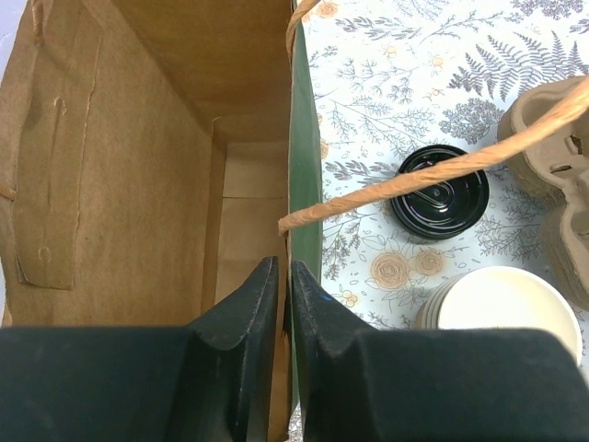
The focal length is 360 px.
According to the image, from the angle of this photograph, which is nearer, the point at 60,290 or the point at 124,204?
the point at 60,290

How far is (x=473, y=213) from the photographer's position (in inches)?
13.46

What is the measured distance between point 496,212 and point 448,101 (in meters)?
0.140

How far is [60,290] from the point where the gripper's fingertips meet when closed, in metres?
0.119

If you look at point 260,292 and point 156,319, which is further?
point 156,319

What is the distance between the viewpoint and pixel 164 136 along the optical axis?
0.899ft

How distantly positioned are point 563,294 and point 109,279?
40.6 cm

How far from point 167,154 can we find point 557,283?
0.387m

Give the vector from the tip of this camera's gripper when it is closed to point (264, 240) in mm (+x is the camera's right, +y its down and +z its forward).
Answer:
(-22, -1, 224)

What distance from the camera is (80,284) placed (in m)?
0.194

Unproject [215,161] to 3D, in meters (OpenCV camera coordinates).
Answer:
(-0.073, -0.064, 0.368)

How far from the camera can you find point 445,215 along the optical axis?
35.5 cm

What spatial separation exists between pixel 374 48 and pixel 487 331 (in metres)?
0.483

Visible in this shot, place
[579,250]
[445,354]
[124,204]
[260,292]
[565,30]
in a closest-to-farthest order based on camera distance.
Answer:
[445,354], [260,292], [124,204], [579,250], [565,30]

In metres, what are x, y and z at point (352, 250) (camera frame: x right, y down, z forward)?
(0.070, 0.028, 0.387)

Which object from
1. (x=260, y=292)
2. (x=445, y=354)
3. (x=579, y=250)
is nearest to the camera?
(x=445, y=354)

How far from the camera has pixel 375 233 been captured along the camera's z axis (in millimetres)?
389

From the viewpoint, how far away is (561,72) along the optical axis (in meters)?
0.412

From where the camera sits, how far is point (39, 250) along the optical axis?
0.167 meters

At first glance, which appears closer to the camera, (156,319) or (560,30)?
(156,319)

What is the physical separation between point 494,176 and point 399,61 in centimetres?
17.9

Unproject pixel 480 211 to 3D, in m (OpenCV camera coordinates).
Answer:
(0.184, -0.012, 0.340)

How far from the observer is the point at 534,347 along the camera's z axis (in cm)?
3.2

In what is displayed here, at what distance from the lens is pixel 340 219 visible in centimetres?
39.7

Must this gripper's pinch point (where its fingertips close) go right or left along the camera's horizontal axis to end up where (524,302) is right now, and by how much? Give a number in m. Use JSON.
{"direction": "right", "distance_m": 0.161}

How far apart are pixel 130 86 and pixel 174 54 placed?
0.042 m

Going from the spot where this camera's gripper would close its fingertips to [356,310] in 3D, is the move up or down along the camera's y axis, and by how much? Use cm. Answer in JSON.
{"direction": "down", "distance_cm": 7.1}
